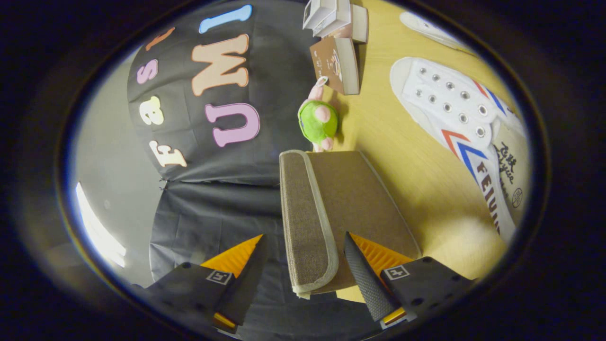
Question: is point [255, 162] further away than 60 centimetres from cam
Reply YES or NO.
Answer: YES.

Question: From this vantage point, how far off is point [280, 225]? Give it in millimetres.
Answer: 876 millimetres.

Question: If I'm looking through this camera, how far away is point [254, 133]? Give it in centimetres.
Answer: 86.6 centimetres.

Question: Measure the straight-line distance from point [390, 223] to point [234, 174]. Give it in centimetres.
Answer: 112.3 centimetres.

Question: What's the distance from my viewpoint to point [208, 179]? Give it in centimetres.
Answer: 107.5 centimetres.

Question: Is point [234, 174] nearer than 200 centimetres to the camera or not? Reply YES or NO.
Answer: YES.

